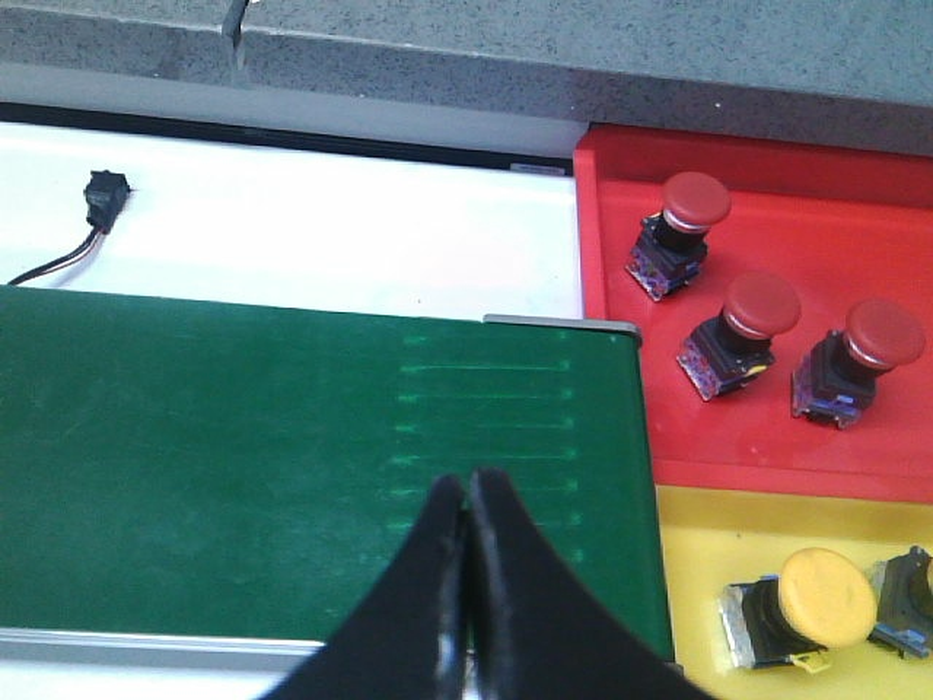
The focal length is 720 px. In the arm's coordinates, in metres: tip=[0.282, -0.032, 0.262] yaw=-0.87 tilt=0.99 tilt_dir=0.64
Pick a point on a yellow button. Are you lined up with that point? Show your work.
Yellow button: at (827, 604)
Where the gripper would land, going straight down: below the picture
Gap right in the picture ≈ 0.150 m
Gap up in the picture ≈ 0.037 m
Picture right, in the arm's axes = (cos(yaw), sin(yaw)) = (cos(-0.87), sin(-0.87)) = (0.645, -0.764)
Picture up, in the arm's axes = (-sin(yaw), cos(yaw)) = (0.764, 0.645)
Move = gap right × picture right + gap up × picture up = 0.150 × (0.645, -0.764) + 0.037 × (0.764, 0.645) = (0.125, -0.091) m
Goal = tip + move = (0.282, -0.032) + (0.125, -0.091) = (0.407, -0.123) m
Distance to move = √(0.125² + (-0.091)²) = 0.155 m
Lined up (within 0.02 m)? 0.155 ≥ 0.02, so no
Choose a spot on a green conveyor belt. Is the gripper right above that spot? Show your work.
Green conveyor belt: at (219, 467)
Where the gripper would land, going straight down: below the picture
Gap right in the picture ≈ -0.092 m
Gap up in the picture ≈ 0.089 m
Picture right, in the arm's axes = (cos(yaw), sin(yaw)) = (cos(-0.87), sin(-0.87)) = (0.645, -0.764)
Picture up, in the arm's axes = (-sin(yaw), cos(yaw)) = (0.764, 0.645)
Move = gap right × picture right + gap up × picture up = -0.092 × (0.645, -0.764) + 0.089 × (0.764, 0.645) = (0.009, 0.128) m
Goal = tip + move = (0.282, -0.032) + (0.009, 0.128) = (0.291, 0.096) m
Distance to move = √(0.009² + 0.128²) = 0.128 m
Lined up (within 0.02 m)? 0.128 ≥ 0.02, so no
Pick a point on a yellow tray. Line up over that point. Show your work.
Yellow tray: at (723, 538)
Where the gripper would land, going straight down: below the picture
Gap right in the picture ≈ 0.148 m
Gap up in the picture ≈ 0.088 m
Picture right, in the arm's axes = (cos(yaw), sin(yaw)) = (cos(-0.87), sin(-0.87)) = (0.645, -0.764)
Picture up, in the arm's axes = (-sin(yaw), cos(yaw)) = (0.764, 0.645)
Move = gap right × picture right + gap up × picture up = 0.148 × (0.645, -0.764) + 0.088 × (0.764, 0.645) = (0.163, -0.056) m
Goal = tip + move = (0.282, -0.032) + (0.163, -0.056) = (0.445, -0.088) m
Distance to move = √(0.163² + (-0.056)²) = 0.172 m
Lined up already (within 0.02 m)? 0.172 ≥ 0.02, so no
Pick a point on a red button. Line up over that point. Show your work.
Red button: at (697, 200)
Where the gripper would land, going straight down: below the picture
Gap right in the picture ≈ 0.138 m
Gap up in the picture ≈ 0.246 m
Picture right, in the arm's axes = (cos(yaw), sin(yaw)) = (cos(-0.87), sin(-0.87)) = (0.645, -0.764)
Picture up, in the arm's axes = (-sin(yaw), cos(yaw)) = (0.764, 0.645)
Move = gap right × picture right + gap up × picture up = 0.138 × (0.645, -0.764) + 0.246 × (0.764, 0.645) = (0.277, 0.053) m
Goal = tip + move = (0.282, -0.032) + (0.277, 0.053) = (0.559, 0.021) m
Distance to move = √(0.277² + 0.053²) = 0.282 m
Lined up already (within 0.02 m)? 0.282 ≥ 0.02, so no
